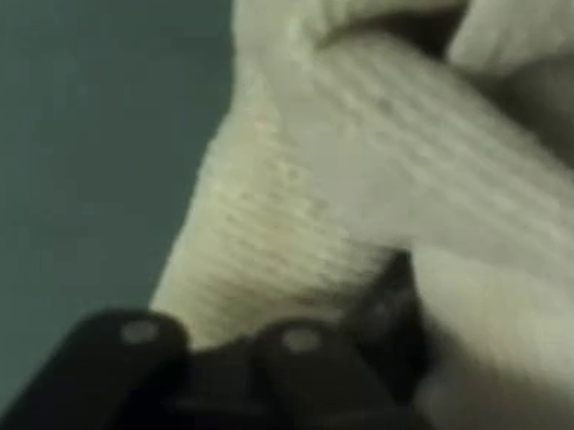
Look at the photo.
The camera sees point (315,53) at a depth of 5 in.
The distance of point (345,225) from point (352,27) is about 1 in.
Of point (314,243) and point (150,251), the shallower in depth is point (314,243).
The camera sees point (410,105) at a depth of 5 in.
